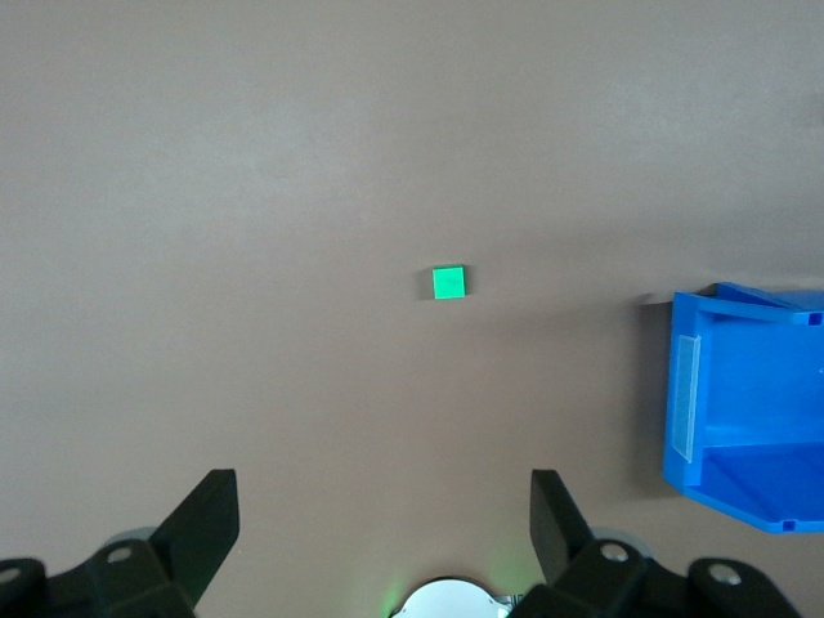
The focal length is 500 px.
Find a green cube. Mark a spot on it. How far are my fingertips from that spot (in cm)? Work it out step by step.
Where the fingertips would meet: pixel (384, 503), depth ~ 16.4 cm
Green cube: pixel (447, 277), depth ~ 59.8 cm
Forward = object depth - fingertip depth = 59.8 - 16.4 = 43.4 cm
Right of the fingertips ~ 4.8 cm
Down from the fingertips ~ -10.7 cm
Total distance = sqrt(forward**2 + right**2 + down**2) = sqrt(43.4**2 + 4.8**2 + (-10.7)**2) = 45.0 cm
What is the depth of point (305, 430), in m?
0.658
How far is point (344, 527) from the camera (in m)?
0.690
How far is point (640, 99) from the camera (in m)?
0.562
